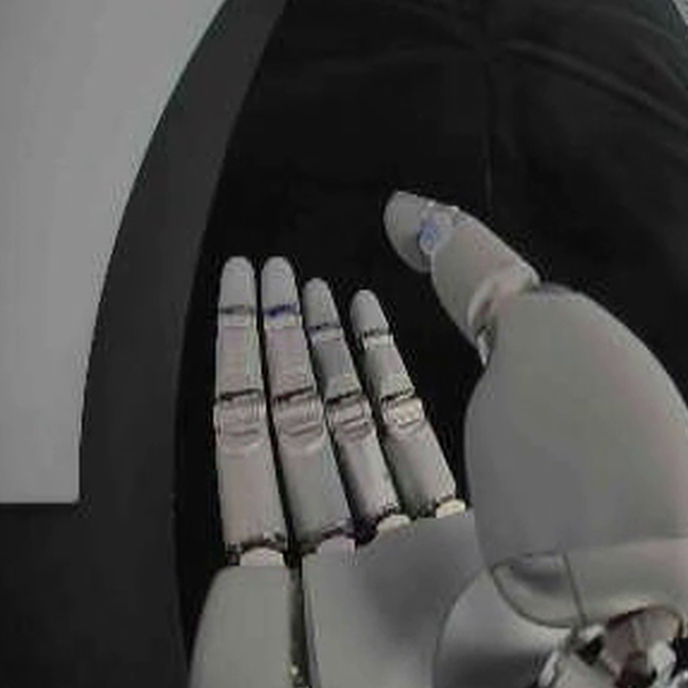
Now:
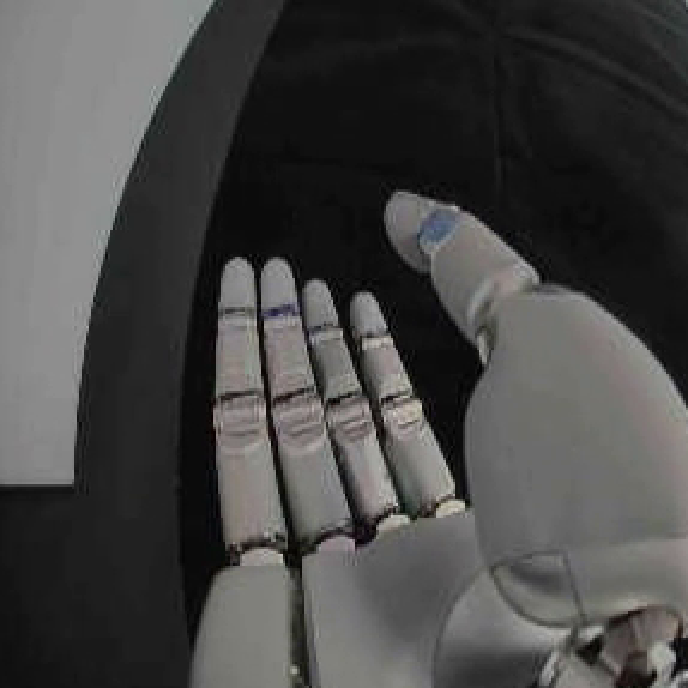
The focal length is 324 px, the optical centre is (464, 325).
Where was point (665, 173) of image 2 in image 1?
[658, 180]
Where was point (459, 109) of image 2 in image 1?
[451, 121]
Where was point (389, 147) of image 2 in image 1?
[383, 161]
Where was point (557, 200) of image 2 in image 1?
[550, 209]
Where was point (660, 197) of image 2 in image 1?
[653, 204]
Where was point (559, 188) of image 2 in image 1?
[552, 197]
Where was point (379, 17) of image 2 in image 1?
[373, 32]
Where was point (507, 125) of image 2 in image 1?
[499, 137]
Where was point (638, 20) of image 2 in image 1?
[631, 27]
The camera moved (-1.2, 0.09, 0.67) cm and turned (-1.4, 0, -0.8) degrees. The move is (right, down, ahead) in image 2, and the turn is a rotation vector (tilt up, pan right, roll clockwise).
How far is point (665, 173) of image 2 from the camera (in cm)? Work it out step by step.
Same point in image 1: (658, 180)
Lens distortion: too large to triangulate
Estimated depth ≈ 85.1 cm
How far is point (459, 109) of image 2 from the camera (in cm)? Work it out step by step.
Same point in image 1: (451, 121)
Lens distortion: too large to triangulate
Estimated depth ≈ 68.9 cm
